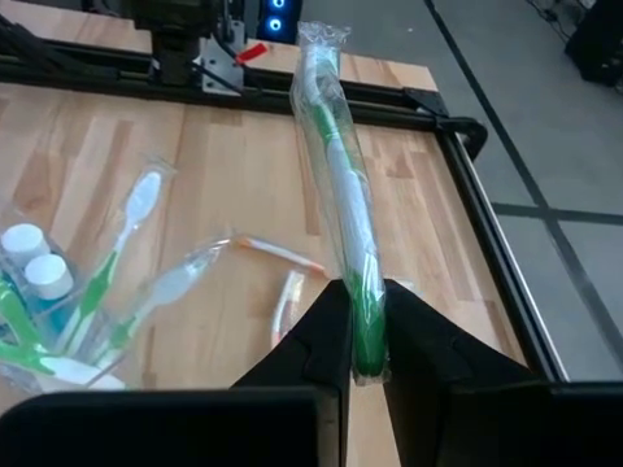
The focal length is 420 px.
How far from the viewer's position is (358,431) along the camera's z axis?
33.6 cm

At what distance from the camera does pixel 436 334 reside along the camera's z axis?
76 mm

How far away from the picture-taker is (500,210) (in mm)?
1820

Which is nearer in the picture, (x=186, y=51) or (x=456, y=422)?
(x=456, y=422)

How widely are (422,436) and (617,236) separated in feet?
7.45

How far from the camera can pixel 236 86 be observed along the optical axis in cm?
55.0

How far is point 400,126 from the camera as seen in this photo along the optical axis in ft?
1.97

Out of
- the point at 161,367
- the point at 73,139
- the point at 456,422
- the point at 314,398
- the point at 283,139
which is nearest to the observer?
the point at 314,398

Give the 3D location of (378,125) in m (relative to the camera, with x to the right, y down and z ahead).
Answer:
(0.095, -0.153, 0.596)

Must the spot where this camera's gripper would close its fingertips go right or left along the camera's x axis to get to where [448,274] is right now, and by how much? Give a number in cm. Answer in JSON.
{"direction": "right", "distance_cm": 13.4}

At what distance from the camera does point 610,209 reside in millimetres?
1993

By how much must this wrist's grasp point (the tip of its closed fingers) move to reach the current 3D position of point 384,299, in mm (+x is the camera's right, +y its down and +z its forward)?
(2, -3, -10)

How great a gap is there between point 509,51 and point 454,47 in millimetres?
465

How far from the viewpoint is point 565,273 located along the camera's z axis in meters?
1.66

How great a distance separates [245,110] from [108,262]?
1.145 feet

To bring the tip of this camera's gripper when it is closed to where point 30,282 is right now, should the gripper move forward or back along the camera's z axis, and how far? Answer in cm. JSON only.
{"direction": "forward", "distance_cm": 15.7}

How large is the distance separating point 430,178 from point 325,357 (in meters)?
0.51

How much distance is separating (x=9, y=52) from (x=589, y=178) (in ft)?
7.94

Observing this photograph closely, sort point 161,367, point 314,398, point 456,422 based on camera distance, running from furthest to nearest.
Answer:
point 161,367, point 456,422, point 314,398

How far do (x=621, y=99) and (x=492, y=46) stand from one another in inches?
37.13

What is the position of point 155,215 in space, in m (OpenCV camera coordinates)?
(-0.155, -0.018, 0.429)

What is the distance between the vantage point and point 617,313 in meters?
1.58

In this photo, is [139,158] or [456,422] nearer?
[456,422]

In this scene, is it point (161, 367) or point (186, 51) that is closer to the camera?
point (161, 367)

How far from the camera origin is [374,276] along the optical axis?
0.331 ft

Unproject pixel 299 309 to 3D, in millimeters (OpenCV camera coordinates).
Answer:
(-11, 70, 392)

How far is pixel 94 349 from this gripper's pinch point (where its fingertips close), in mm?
241
